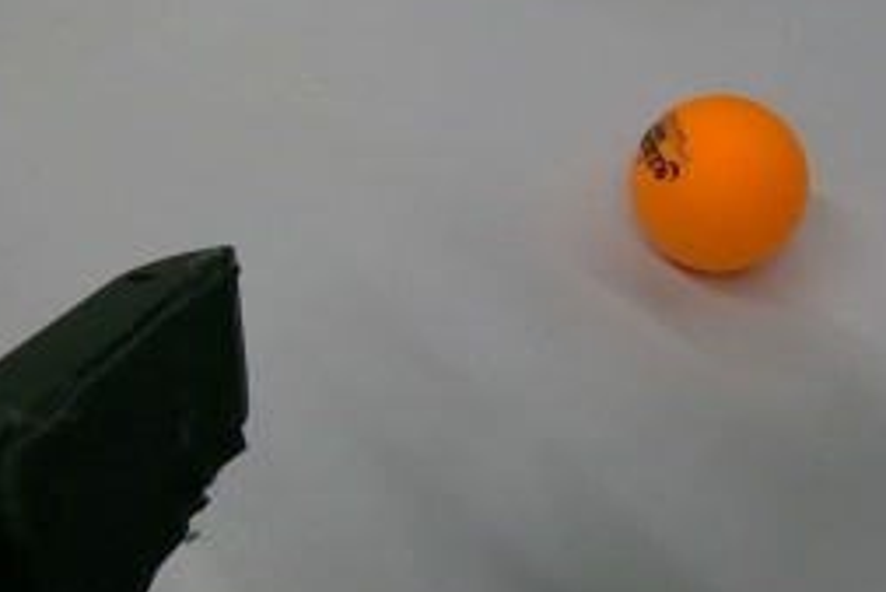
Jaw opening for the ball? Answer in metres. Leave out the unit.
0.038
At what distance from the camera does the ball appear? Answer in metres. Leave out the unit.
0.157
